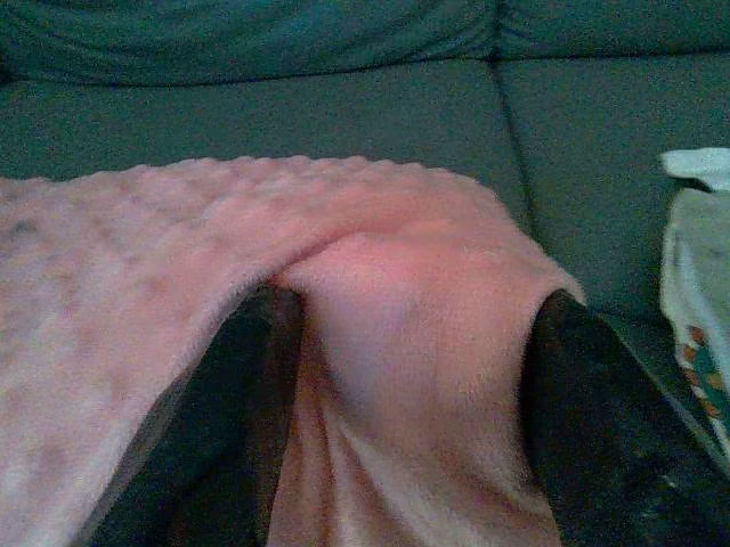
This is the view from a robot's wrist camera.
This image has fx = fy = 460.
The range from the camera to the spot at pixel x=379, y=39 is 39 centimetres.
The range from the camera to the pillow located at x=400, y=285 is 8 centimetres.
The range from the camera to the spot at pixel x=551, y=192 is 30 centimetres.
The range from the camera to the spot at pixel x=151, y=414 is 7 centimetres.
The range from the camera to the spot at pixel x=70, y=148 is 37 centimetres.
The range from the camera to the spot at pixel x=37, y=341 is 10 centimetres.
